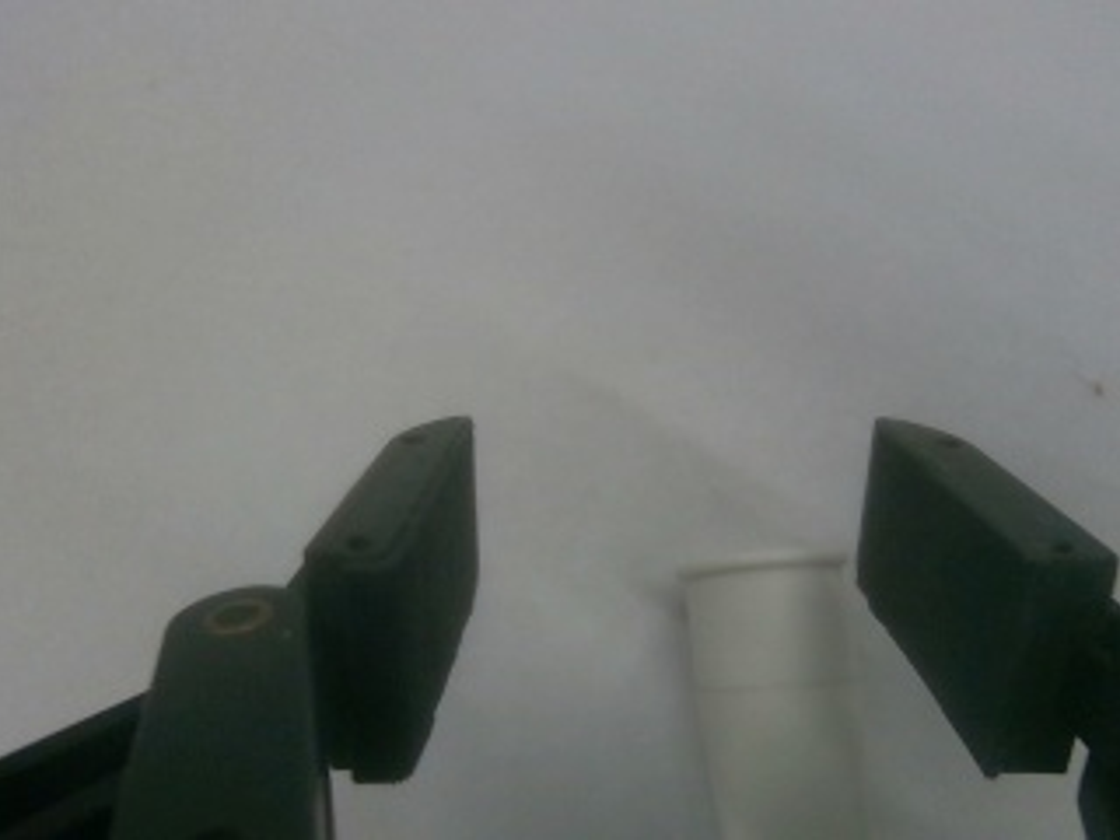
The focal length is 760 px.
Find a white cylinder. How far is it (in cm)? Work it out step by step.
Position in the image: (764, 603)
Edges: (699, 706), (849, 692)
Span in the image = √((849 − 699)² + (706 − 692)²) = 151 px
Actual span ≈ 2.1 cm
Depth = focal length × actual span / span in the image = 760 × 2.1 / 151 = 10.6 cm
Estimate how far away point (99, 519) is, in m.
0.143
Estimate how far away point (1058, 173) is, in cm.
15.0
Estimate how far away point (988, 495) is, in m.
0.079
